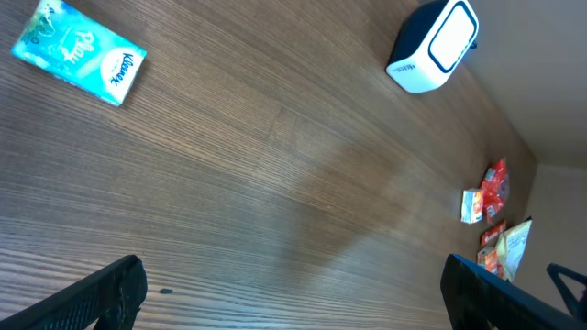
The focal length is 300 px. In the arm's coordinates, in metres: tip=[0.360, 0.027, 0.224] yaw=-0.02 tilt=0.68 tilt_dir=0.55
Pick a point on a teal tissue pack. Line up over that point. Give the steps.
Teal tissue pack: pixel (66, 44)
Where the gripper would land: (155, 175)
Offset right in the picture ≈ -0.063 m
Offset up in the picture ≈ 0.108 m
Picture right, in the arm's axes = (cos(yaw), sin(yaw)) = (cos(-0.02), sin(-0.02)) = (1.000, -0.020)
Picture up, in the arm's axes = (-sin(yaw), cos(yaw)) = (0.020, 1.000)
Move = offset right · picture right + offset up · picture up = -0.063 · (1.000, -0.020) + 0.108 · (0.020, 1.000) = (-0.061, 0.109) m
Target = tip + move = (0.360, 0.027) + (-0.061, 0.109) = (0.299, 0.136) m
Distance to move = √((-0.061)² + 0.109²) = 0.125 m
Already lined up (within 0.02 m)? 0.125 ≥ 0.02, so no
